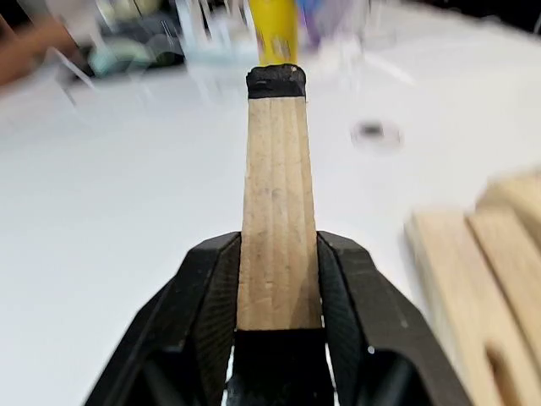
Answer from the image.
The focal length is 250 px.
the wooden bar at 276,194 observed depth - 10 cm
distance from camera to the surface at 227,316 - 7 cm
depth order the surface at 288,32 vs the surface at 228,392 - farther - the surface at 288,32
depth of the surface at 180,299 - 6 cm
distance from the surface at 180,299 to the surface at 288,32 - 47 cm
depth to the surface at 219,355 - 6 cm
estimated depth of the surface at 159,295 - 6 cm
viewer distance to the surface at 485,350 - 14 cm
